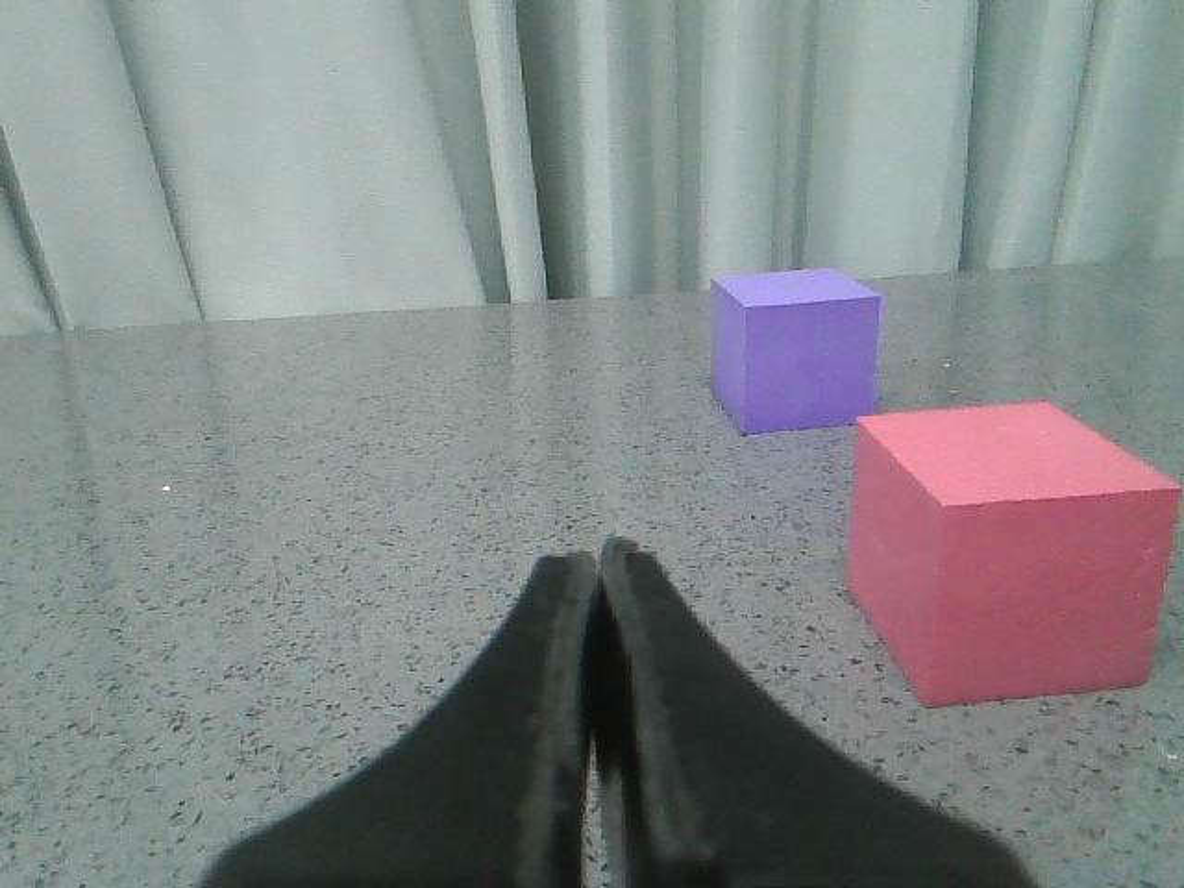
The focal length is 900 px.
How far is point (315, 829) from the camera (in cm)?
6.1
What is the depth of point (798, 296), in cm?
39.9
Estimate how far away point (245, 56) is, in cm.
58.7
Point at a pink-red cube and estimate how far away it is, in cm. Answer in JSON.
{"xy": [1012, 535], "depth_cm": 22.1}
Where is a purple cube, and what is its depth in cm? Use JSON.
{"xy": [796, 333], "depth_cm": 39.5}
